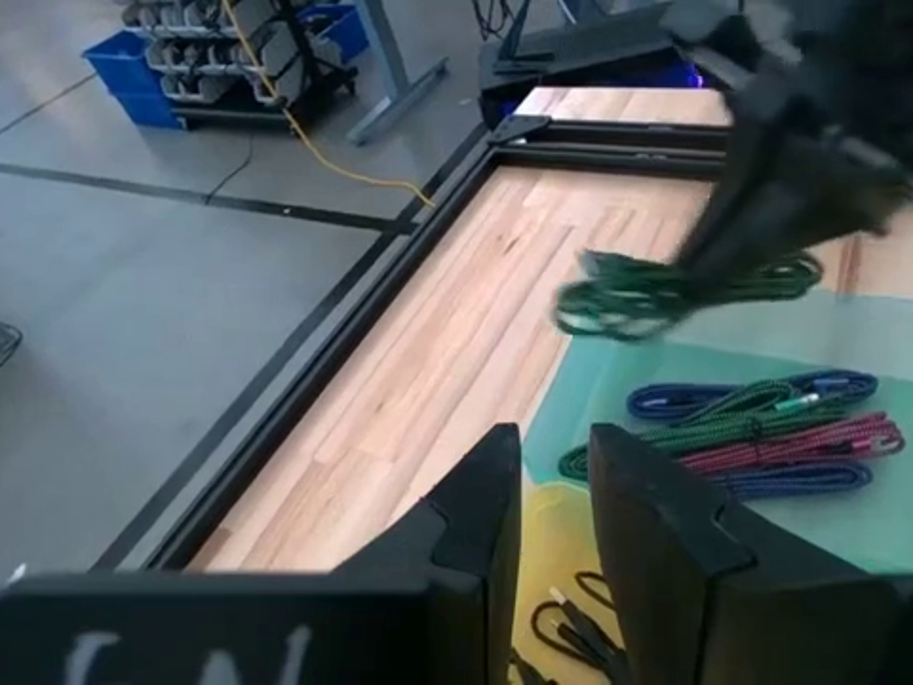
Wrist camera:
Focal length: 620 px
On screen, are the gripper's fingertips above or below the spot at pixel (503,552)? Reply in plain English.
In the camera image, the gripper's fingertips are above the spot at pixel (503,552).

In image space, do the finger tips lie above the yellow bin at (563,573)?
Yes.

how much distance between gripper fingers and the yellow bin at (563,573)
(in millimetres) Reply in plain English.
I estimate 306 millimetres.

